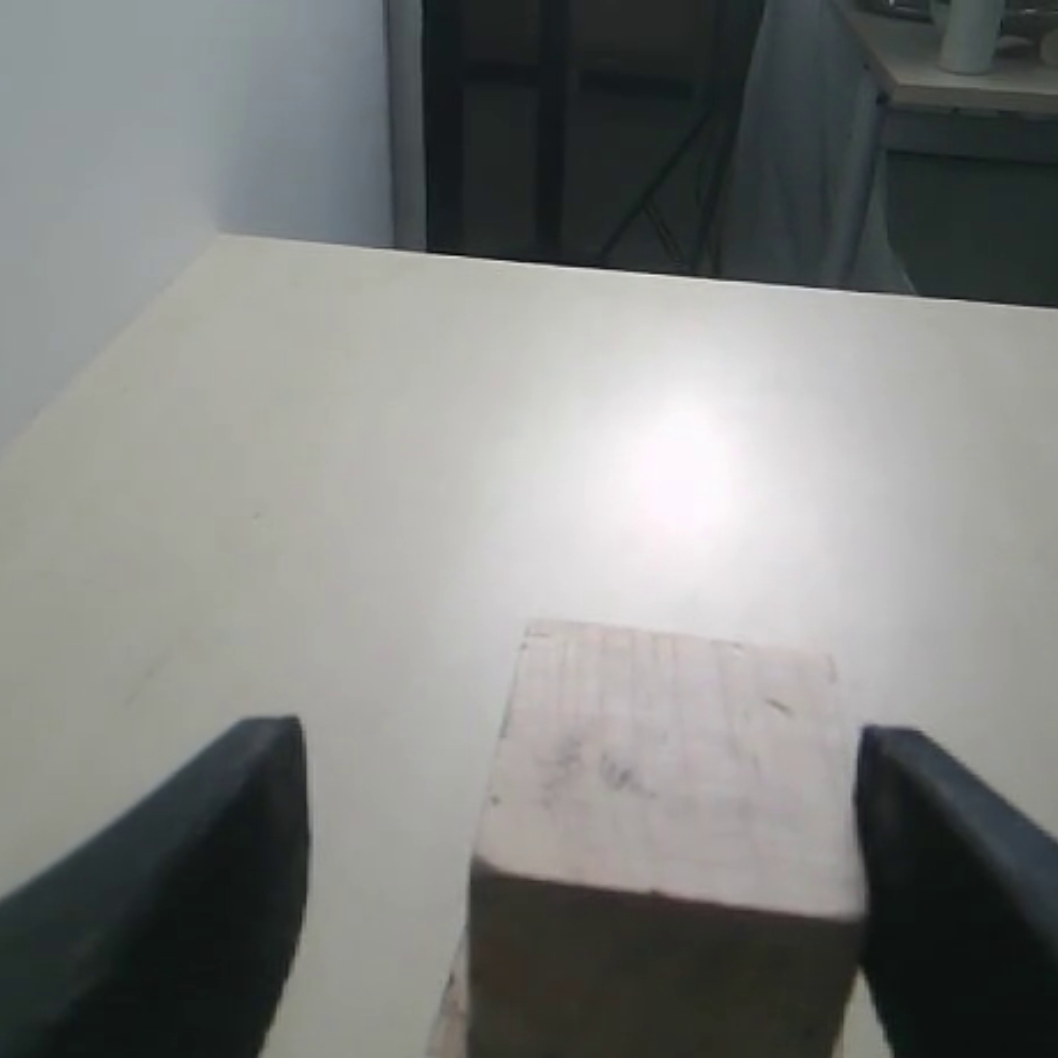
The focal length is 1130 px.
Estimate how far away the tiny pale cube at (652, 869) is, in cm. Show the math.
Real span ≈ 3.7 cm
Endpoints: (471, 862), (860, 877)
Apparent span = √((860 − 471)² + (877 − 862)²) = 389 px
Distance = focal length × real span / apparent span = 1130 × 3.7 / 389 = 10.7 cm
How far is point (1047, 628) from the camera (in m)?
0.515
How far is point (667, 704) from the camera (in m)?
0.125
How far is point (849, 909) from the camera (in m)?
0.105
